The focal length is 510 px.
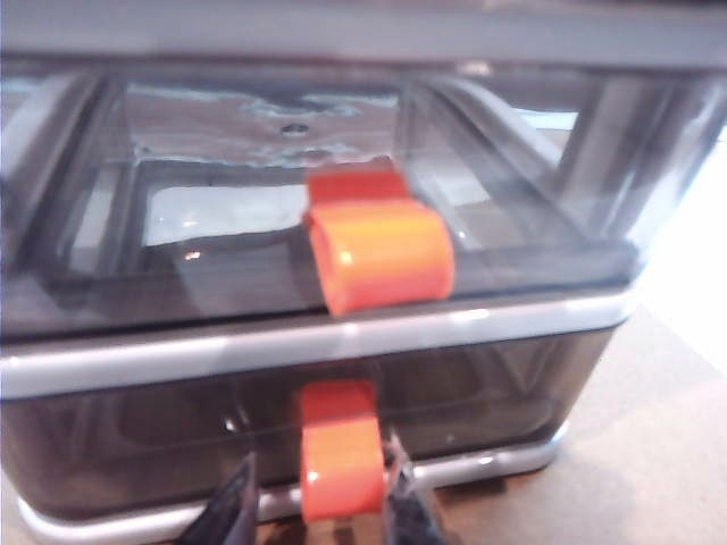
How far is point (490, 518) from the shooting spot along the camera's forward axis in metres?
0.219

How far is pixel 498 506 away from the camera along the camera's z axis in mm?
224

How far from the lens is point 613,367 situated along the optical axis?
305mm

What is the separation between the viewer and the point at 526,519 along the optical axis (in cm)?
22.1

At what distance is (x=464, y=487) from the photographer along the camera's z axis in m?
0.229

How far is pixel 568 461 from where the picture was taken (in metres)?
0.247
